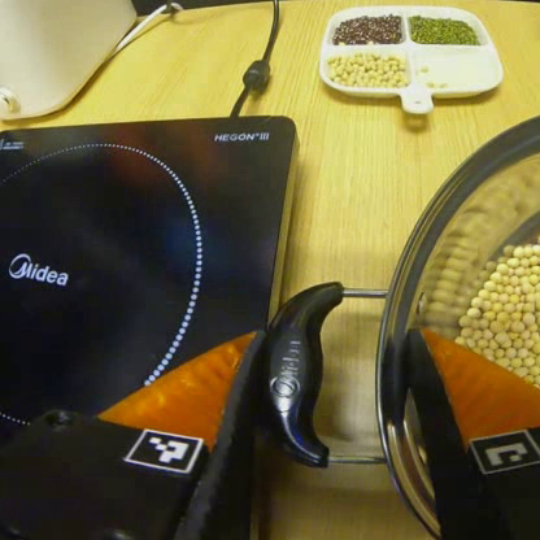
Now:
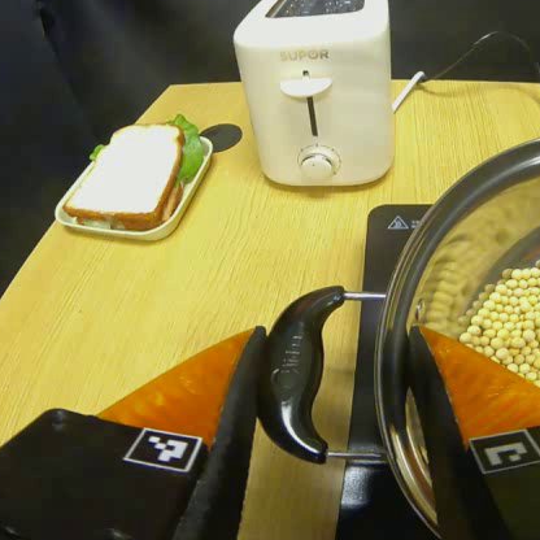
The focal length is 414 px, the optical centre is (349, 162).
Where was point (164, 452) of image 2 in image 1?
on the gripper
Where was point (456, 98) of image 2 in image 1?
[197, 24]
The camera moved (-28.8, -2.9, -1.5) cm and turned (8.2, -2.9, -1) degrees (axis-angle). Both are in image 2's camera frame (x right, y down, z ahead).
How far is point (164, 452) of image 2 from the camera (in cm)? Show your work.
Same point in image 1: it moves with the camera, so can't triangulate
Depth by eye ≈ 5.8 cm
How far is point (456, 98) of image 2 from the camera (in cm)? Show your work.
Same point in image 1: (197, 24)
Lens distortion: too large to triangulate
Depth by eye ≈ 48.7 cm
